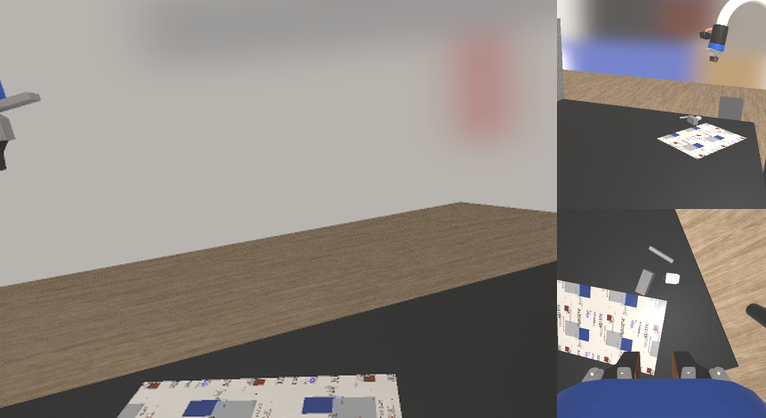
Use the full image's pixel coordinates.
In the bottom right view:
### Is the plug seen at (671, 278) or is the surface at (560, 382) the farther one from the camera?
Farther: the surface at (560, 382)

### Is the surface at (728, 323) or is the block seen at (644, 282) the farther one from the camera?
Farther: the surface at (728, 323)

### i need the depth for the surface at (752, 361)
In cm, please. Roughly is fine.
It's roughly 118 cm from the lens.

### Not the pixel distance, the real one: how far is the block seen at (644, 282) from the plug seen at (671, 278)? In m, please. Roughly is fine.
It comes to 0.06 m.

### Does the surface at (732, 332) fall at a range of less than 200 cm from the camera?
yep

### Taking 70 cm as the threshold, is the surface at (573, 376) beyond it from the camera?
nope

